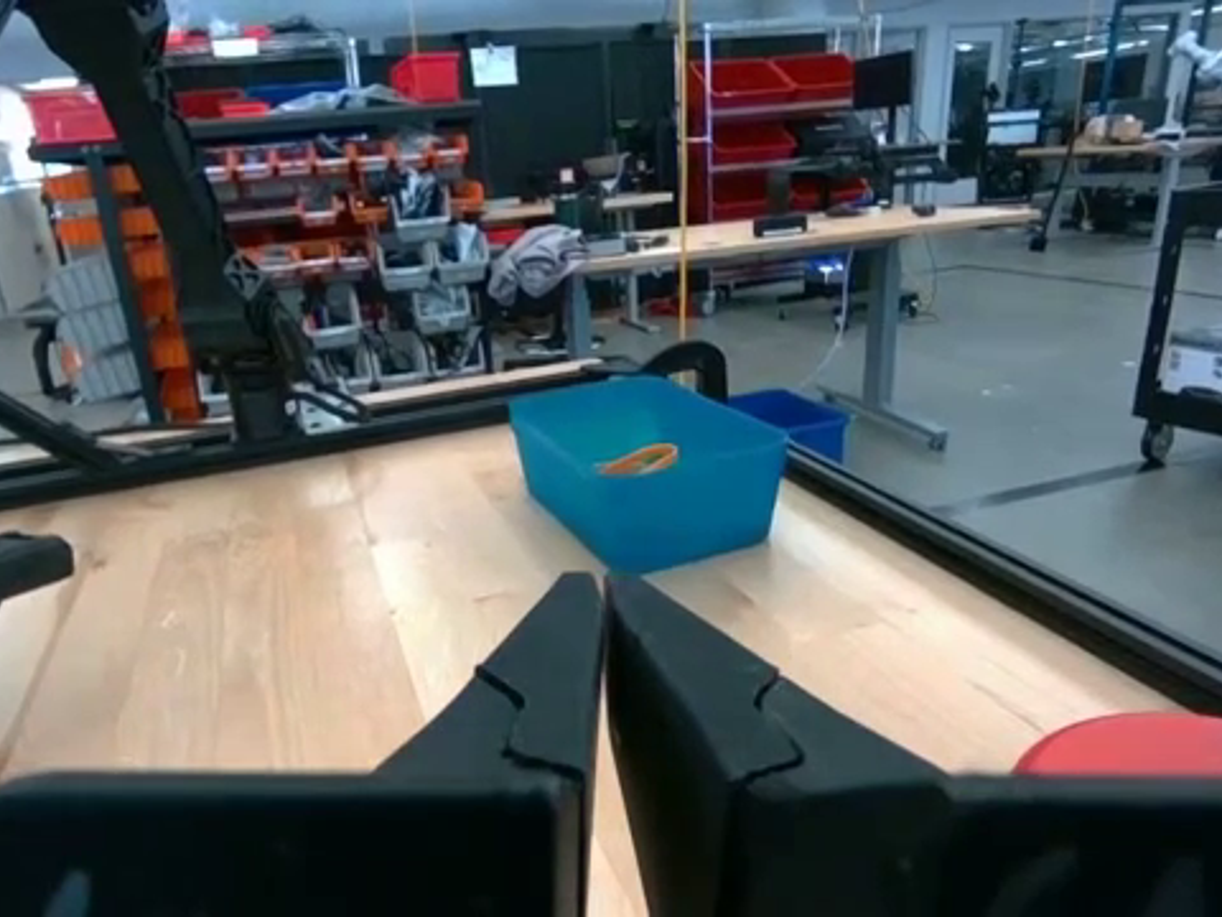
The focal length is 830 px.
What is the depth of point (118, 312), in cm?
268.3
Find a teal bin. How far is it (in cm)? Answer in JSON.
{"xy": [658, 520], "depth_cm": 47.7}
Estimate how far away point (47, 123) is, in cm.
244.1
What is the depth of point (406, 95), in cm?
232.3
